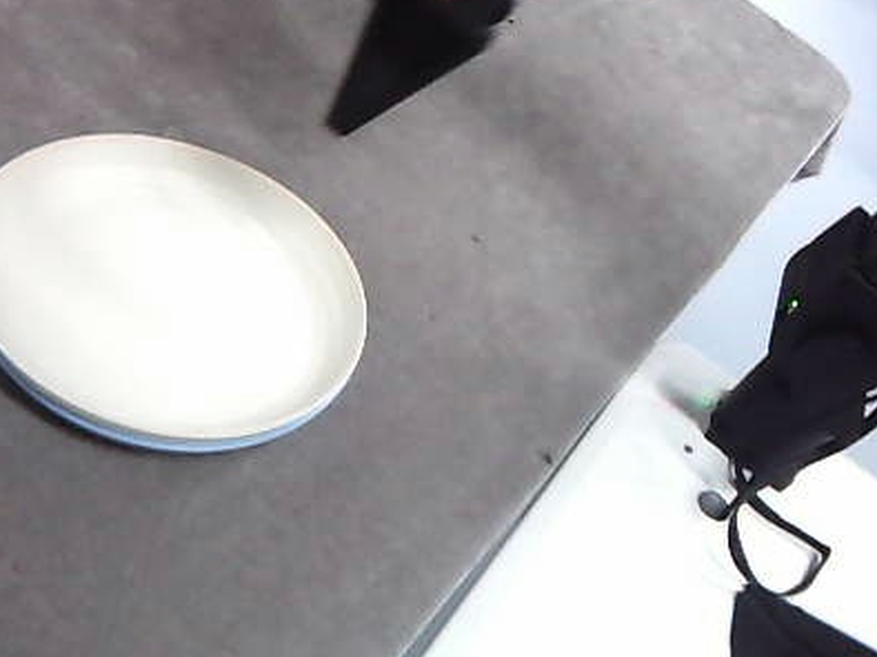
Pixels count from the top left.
- the white plate at x=160, y=285 sideways correction: left by 10.8 cm
